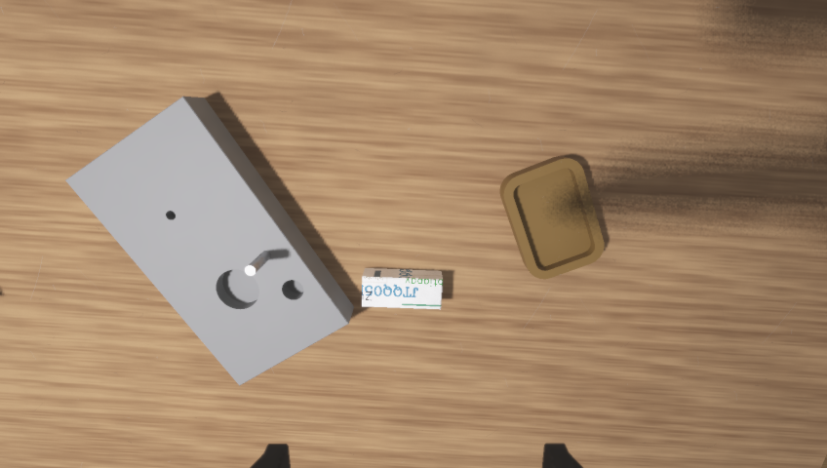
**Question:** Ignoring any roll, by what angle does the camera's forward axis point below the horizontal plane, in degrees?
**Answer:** Around 74 deg.

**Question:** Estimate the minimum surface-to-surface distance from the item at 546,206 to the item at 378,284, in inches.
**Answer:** Around 2.4 in.

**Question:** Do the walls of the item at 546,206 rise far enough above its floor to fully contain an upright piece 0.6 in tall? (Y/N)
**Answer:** N.

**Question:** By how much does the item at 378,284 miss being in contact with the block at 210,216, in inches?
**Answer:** Around 0.5 in.

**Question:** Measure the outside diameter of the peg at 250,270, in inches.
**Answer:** Around 0.3 in.

